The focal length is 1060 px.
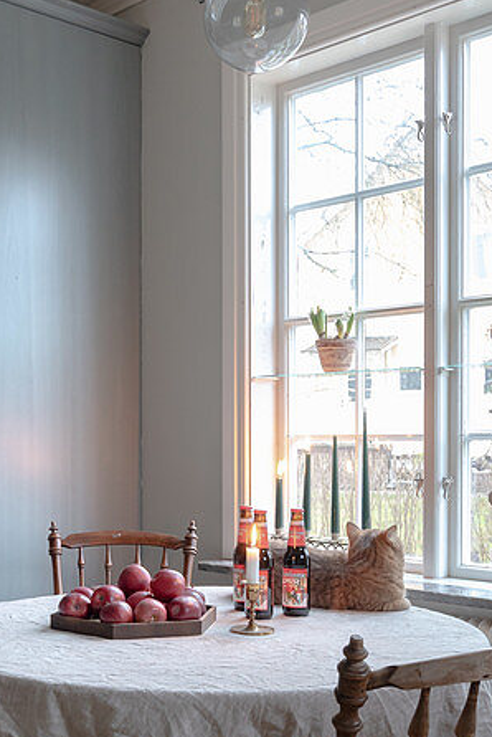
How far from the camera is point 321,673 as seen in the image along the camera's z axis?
1758mm

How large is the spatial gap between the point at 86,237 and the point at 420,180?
45.2 inches

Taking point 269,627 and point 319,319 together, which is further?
point 319,319

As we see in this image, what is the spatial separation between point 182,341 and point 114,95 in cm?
89

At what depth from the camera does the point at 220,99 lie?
3513 millimetres

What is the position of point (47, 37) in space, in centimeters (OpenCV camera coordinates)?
(-66, -108, 351)

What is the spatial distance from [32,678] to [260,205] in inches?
82.3

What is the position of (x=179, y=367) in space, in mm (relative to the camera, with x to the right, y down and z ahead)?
(-232, 1, 3623)

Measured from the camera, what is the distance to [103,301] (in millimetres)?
3655

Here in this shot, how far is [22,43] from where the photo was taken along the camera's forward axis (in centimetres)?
343

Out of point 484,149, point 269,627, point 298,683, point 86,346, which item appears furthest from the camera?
point 86,346

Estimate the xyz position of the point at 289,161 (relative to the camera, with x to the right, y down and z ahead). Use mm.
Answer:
(133, -660, 3501)

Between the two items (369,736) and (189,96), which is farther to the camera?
(189,96)

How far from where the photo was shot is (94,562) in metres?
3.47

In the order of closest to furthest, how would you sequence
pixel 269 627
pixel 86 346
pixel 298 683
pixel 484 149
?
pixel 298 683 → pixel 269 627 → pixel 484 149 → pixel 86 346

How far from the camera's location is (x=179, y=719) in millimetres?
1593

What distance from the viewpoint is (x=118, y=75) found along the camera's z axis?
147 inches

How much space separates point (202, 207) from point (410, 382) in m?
0.96

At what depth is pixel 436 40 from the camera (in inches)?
121

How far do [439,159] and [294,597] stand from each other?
4.40 feet

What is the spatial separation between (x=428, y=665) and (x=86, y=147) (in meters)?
2.68

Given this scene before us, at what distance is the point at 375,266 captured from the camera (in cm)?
322

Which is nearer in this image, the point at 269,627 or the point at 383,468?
the point at 269,627
